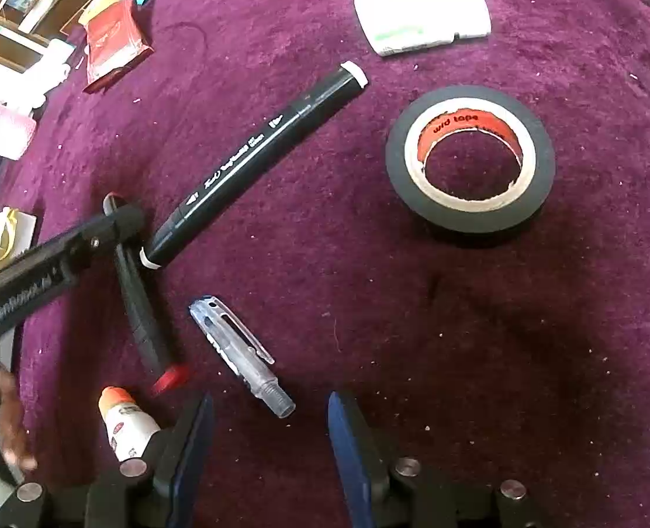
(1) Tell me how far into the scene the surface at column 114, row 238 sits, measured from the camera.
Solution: Seen from the camera, the surface at column 114, row 238 lies at a depth of 17.5 centimetres.
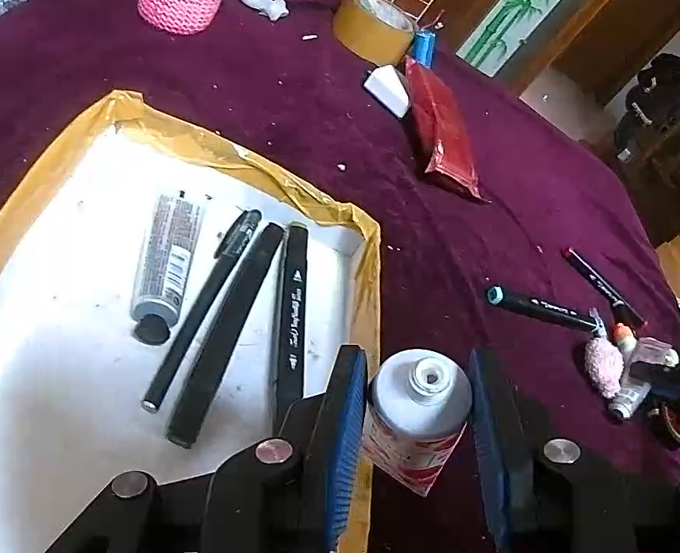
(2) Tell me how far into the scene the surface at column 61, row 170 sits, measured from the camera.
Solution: Seen from the camera, the surface at column 61, row 170 lies at a depth of 21.5 centimetres.
